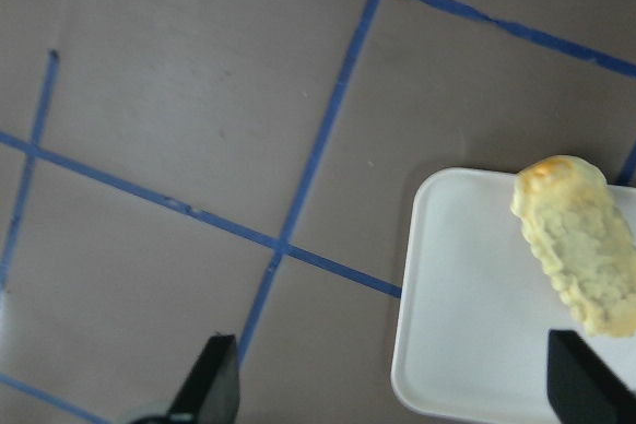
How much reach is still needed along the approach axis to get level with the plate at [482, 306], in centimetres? ~26.2 centimetres
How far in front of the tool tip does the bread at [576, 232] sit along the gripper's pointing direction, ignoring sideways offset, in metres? ~0.203 metres
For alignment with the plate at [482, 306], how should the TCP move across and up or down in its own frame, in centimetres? Right by 9.8 centimetres, down by 9.4 centimetres
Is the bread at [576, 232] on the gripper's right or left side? Right
